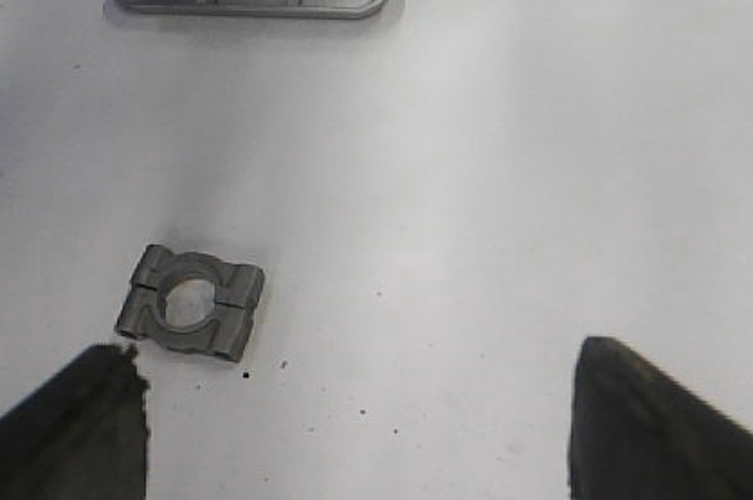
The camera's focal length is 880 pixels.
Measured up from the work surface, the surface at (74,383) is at 23 cm.
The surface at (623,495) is 21 cm above the work surface.
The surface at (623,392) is 22 cm above the work surface.
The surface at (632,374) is 22 cm above the work surface.
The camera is 32 cm above the work surface.
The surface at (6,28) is 0 cm above the work surface.
